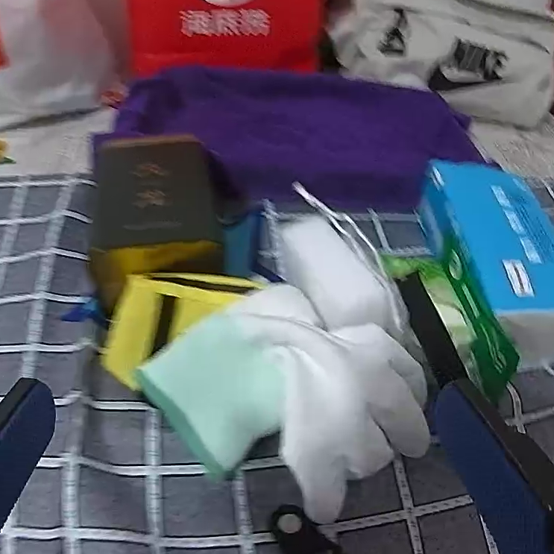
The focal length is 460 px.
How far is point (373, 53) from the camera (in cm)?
50.5
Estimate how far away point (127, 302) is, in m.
0.246
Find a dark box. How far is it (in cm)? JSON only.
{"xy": [156, 220], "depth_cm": 26.1}
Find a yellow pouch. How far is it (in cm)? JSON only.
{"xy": [161, 304], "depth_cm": 24.6}
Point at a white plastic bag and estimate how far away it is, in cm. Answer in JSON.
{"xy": [409, 27], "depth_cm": 48.6}
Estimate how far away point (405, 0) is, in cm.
47.8
